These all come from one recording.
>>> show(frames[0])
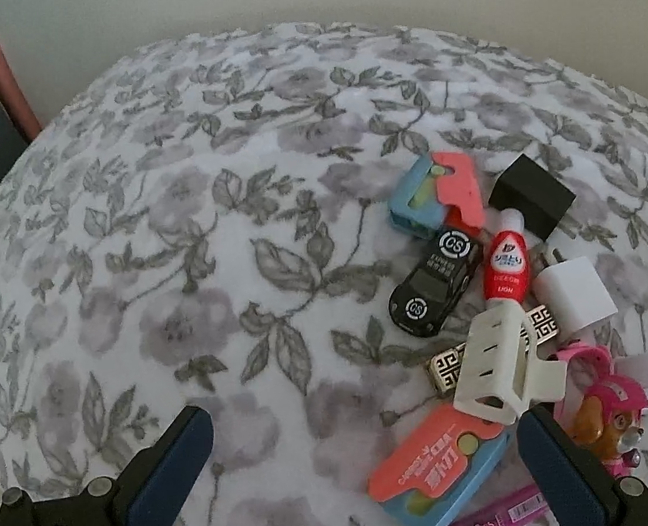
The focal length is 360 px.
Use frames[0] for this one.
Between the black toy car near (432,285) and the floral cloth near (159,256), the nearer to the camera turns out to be the black toy car.
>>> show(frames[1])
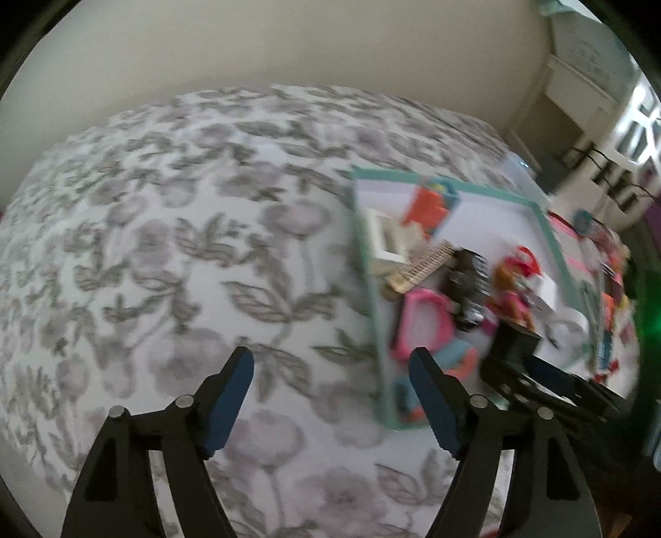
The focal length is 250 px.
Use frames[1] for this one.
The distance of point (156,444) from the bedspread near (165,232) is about 8 in.
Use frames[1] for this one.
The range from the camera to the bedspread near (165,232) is 8 in.
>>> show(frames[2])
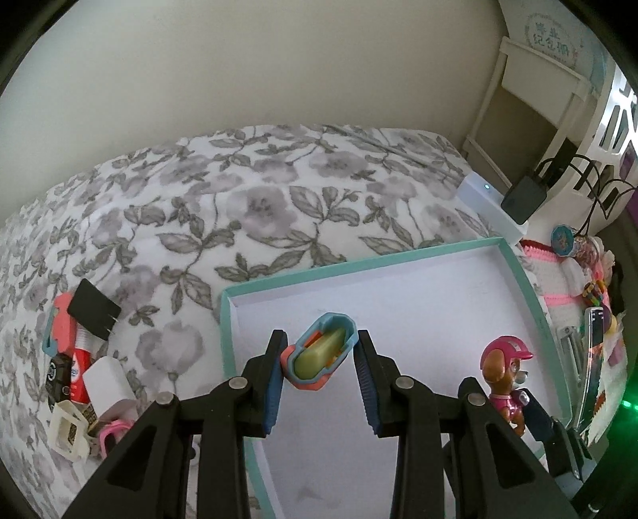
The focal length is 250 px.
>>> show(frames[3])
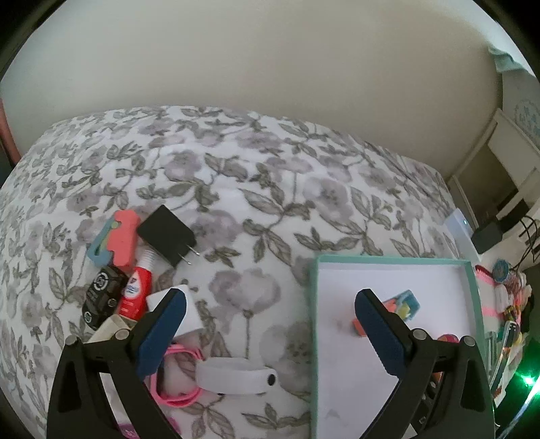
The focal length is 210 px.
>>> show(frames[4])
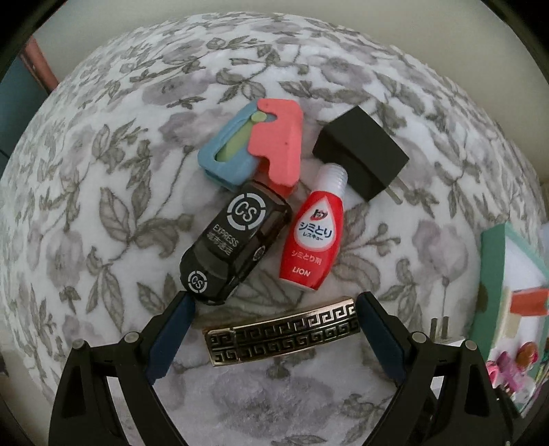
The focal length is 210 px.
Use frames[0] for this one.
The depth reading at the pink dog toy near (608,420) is 4 in.
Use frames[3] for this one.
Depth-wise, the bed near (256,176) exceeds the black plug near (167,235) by 3 in.
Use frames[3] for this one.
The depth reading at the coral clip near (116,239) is 7 in.
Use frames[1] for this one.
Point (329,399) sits 7 in from the camera.
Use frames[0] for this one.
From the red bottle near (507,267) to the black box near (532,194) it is 2 in.
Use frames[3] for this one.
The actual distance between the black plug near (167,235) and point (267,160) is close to 7 in.
